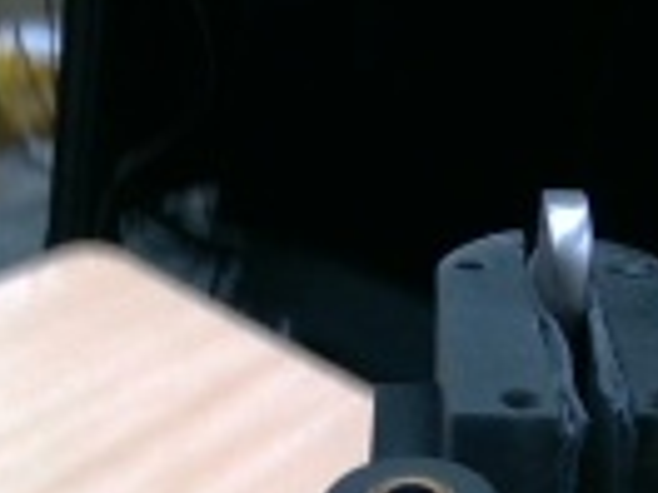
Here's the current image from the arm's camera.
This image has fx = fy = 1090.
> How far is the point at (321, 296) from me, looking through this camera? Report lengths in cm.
about 157.9 cm
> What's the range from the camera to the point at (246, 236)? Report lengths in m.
about 1.644 m
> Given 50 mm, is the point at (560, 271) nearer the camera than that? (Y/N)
N
